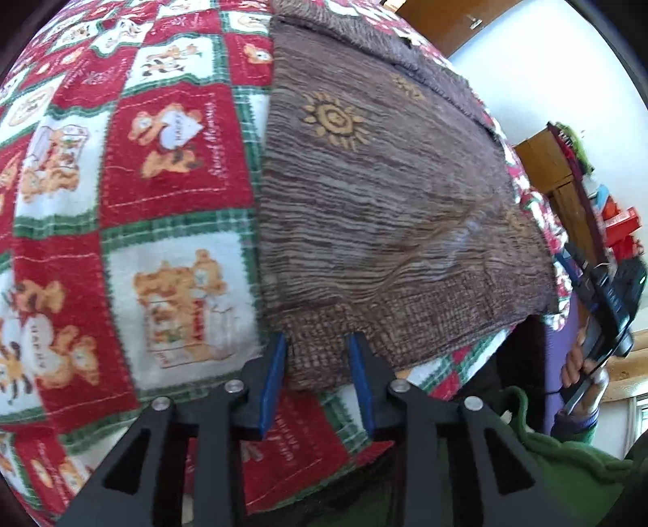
Prompt: How much distance separates the camera from pixel 480,202? Answer in a sentence.
Response: The photo places pixel 480,202 at a depth of 20.5cm.

Prompt: Depth of the brown ribbed knit garment at 365,203 from the viewer? Answer in a sentence.
Response: Seen from the camera, the brown ribbed knit garment at 365,203 lies at a depth of 14.1cm.

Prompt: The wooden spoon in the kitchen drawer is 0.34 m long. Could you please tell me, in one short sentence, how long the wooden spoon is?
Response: The wooden spoon is 0.34 m long.

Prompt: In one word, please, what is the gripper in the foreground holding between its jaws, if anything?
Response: Nothing

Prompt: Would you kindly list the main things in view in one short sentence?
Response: I can see a brown knit garment, a red, white and green teddy bear blanket, a black gripper with blue tips, and a person's hand holding a black device.

Prompt: I want to know how far pixel 480,202 is from the brown ribbed knit garment at 365,203. Answer in a sentence.
Response: The 3D distance between pixel 480,202 and the brown ribbed knit garment at 365,203 comes to 15.2cm.

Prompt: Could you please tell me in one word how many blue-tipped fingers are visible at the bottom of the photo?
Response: Two

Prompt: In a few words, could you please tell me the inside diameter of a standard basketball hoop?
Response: 18 inches (about 46 cm)

